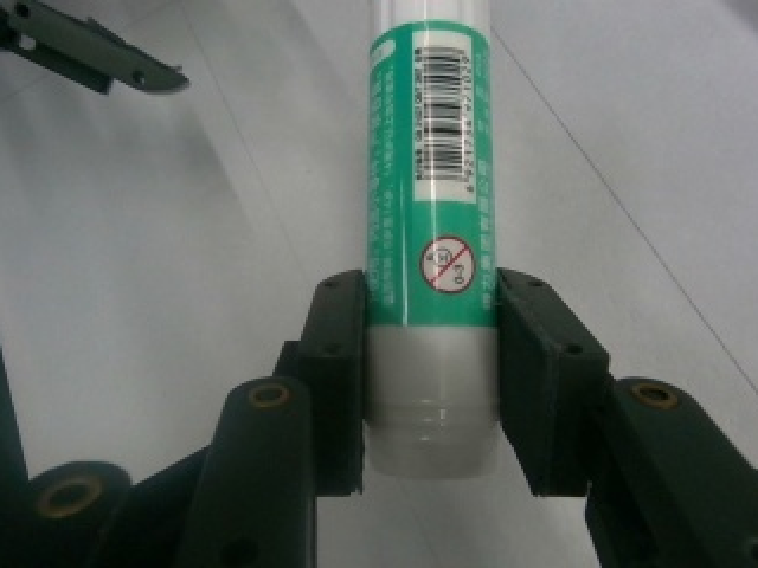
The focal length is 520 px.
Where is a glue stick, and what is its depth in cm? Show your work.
Position in the image: (429, 256)
Edges: (368, 239), (491, 239)
Span in the image = 491 − 368 = 123 px
Real span ≈ 1.9 cm
Depth = focal length × real span / span in the image = 520 × 1.9 / 123 = 8.0 cm
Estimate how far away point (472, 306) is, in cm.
7.7
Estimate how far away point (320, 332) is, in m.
0.074
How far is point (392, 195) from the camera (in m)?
0.077
